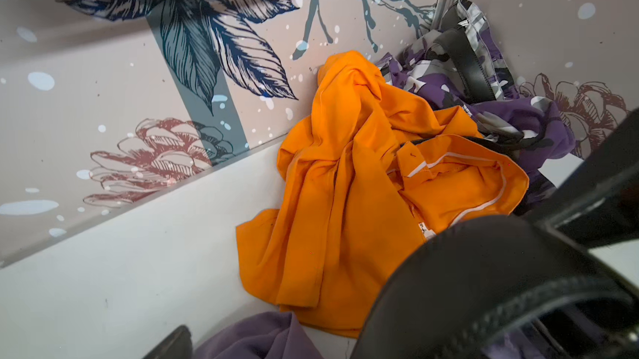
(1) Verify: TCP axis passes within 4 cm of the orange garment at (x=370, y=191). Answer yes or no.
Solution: no
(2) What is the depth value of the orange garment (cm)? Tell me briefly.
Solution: Depth: 35.8 cm.
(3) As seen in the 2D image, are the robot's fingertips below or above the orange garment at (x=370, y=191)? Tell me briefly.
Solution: In the 2D image, the robot's fingertips are below the orange garment at (x=370, y=191).
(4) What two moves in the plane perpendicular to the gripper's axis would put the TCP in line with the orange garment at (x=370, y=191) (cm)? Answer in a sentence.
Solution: It's 8.2 cm to the right and 6.9 cm down.
